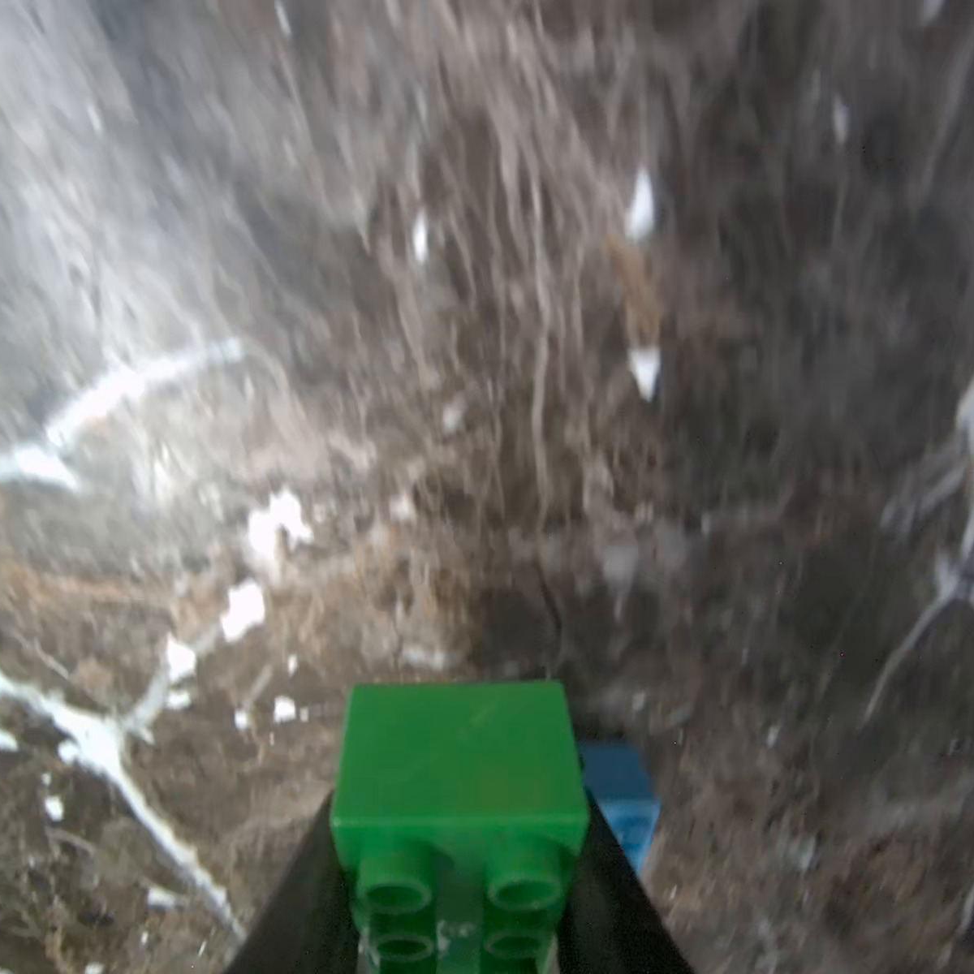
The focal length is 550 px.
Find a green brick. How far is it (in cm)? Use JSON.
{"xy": [458, 803], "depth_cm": 6.8}
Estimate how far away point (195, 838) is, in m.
0.152
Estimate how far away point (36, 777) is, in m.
0.138
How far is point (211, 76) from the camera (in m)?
0.086
